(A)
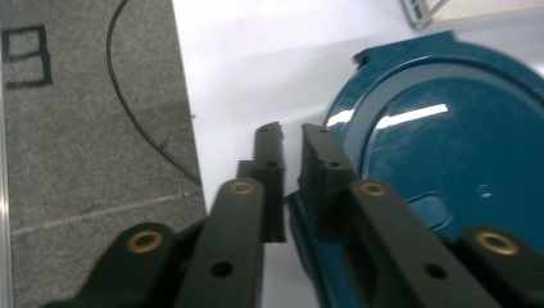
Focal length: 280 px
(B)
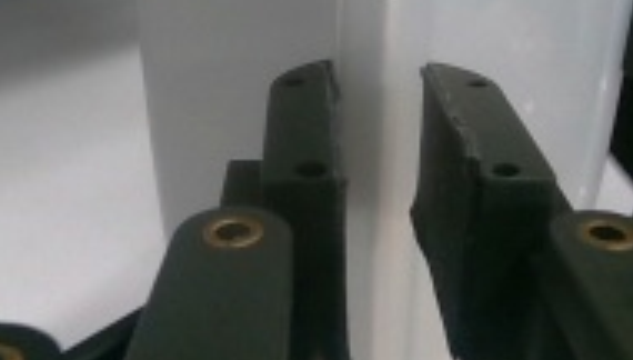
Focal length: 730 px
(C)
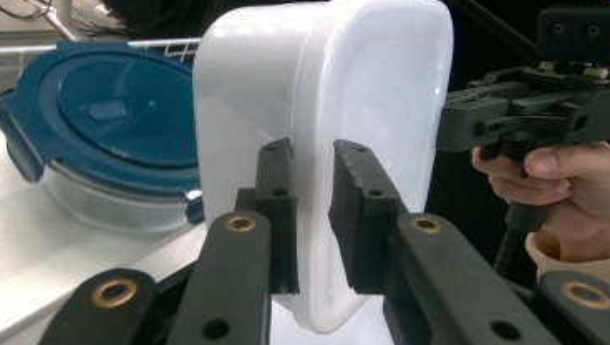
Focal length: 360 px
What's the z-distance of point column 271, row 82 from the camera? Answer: 12.2 centimetres
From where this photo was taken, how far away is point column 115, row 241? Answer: 23.1 centimetres
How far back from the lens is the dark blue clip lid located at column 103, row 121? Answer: 20.6 centimetres
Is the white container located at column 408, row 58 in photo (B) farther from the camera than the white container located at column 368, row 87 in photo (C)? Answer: nope
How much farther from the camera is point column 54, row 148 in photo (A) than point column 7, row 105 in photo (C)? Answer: 59.9 centimetres
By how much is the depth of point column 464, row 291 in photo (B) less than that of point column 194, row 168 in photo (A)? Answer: 73.7 centimetres
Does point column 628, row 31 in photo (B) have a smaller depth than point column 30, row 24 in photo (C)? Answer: yep
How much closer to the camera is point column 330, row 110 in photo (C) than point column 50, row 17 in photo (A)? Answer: 73.8 centimetres
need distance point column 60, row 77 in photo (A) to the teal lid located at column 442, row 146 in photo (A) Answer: 101.9 centimetres
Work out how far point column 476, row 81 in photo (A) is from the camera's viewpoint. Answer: 12.9 centimetres
